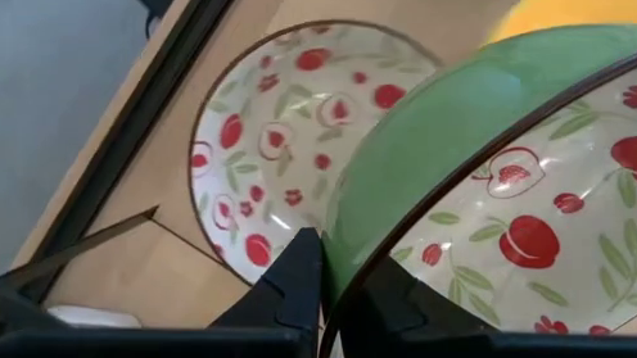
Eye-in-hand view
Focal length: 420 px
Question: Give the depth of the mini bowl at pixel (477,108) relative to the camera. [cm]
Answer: 7.8 cm.

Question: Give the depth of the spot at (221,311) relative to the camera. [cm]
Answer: 31.5 cm.

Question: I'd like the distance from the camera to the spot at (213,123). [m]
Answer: 0.176 m.

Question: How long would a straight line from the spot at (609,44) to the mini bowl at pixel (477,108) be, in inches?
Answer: 1.0 in.

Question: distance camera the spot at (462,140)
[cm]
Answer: 7.4 cm.

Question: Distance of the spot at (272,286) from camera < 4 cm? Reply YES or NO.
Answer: NO.

